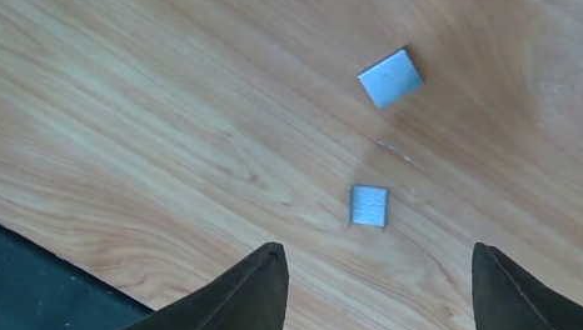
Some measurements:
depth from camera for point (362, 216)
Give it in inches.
about 7 inches

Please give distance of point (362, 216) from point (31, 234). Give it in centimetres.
about 14 centimetres

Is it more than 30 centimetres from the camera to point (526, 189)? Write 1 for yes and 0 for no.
0

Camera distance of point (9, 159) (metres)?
about 0.23 metres

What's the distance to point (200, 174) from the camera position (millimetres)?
about 203 millimetres

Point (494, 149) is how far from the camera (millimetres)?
about 167 millimetres

